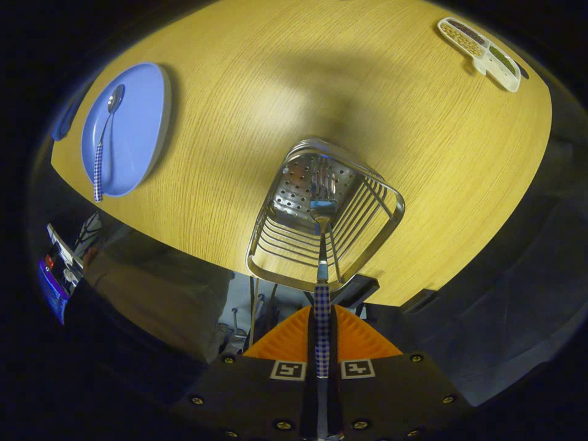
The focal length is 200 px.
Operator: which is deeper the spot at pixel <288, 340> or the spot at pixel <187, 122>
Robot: The spot at pixel <187, 122>.
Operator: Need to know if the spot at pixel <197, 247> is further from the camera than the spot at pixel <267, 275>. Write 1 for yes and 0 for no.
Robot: 1
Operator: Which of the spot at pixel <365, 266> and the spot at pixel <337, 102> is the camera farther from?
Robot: The spot at pixel <365, 266>.
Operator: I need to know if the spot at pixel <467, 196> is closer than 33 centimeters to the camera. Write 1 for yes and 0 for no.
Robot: 1
